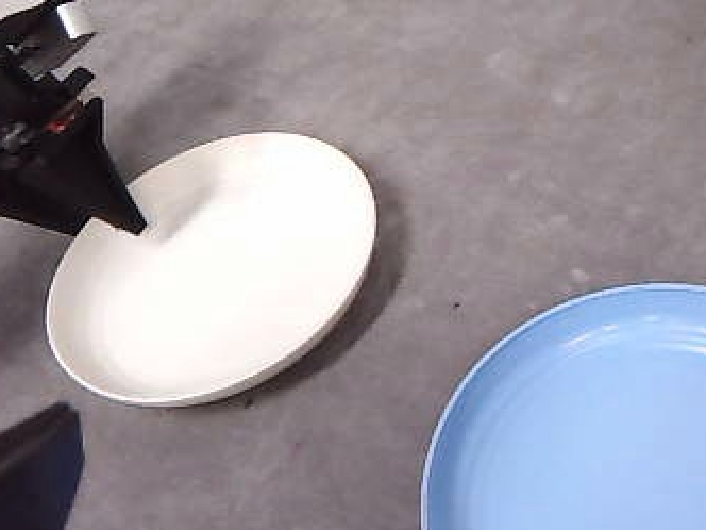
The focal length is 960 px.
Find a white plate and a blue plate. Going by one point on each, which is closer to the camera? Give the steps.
White plate: at (213, 271), depth ≈ 57.7 cm
Blue plate: at (649, 503), depth ≈ 40.7 cm
Depths: 40.7 < 57.7
Closer: blue plate
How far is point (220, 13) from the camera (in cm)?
78.5
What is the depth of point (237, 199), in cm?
61.3
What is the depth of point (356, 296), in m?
0.537
